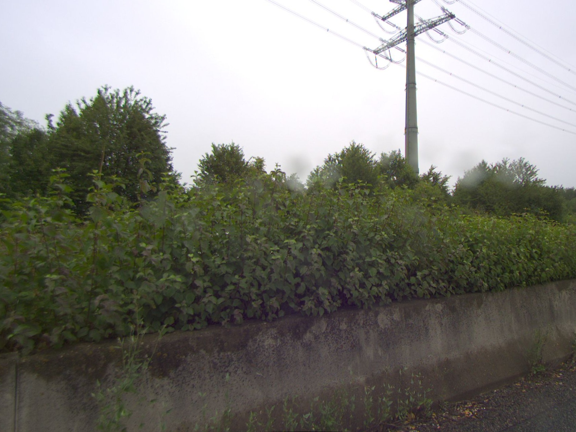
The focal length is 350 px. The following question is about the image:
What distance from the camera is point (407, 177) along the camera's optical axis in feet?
138

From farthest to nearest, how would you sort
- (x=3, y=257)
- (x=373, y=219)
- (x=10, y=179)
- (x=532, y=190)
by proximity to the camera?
(x=532, y=190) > (x=10, y=179) > (x=373, y=219) > (x=3, y=257)

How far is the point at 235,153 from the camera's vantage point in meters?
33.2

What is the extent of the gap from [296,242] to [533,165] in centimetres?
4738

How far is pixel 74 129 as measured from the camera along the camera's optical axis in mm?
27205

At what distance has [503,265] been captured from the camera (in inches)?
140

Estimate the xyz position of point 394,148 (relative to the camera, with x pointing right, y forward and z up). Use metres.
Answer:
(13.12, 42.85, 7.95)

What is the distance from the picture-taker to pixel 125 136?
2631cm

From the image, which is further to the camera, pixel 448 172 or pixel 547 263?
pixel 448 172

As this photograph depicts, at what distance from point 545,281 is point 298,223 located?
3.18 m

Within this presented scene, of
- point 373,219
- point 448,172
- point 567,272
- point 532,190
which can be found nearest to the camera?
point 373,219

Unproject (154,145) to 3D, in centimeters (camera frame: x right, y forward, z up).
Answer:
(-1004, 2748, 509)

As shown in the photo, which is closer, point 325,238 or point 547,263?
point 325,238

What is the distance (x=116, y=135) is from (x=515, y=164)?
40462 mm

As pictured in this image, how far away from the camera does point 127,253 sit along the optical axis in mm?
2350

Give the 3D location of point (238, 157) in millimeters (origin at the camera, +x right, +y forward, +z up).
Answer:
(-4402, 32382, 5093)

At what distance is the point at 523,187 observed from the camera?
38.8 m

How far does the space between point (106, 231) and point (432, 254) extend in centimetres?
248

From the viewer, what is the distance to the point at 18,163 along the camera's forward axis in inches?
931

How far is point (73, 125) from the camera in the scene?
26.8m

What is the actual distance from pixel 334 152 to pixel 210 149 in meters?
13.3

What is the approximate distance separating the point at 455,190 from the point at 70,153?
43.8 meters

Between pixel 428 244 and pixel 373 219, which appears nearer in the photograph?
pixel 373 219
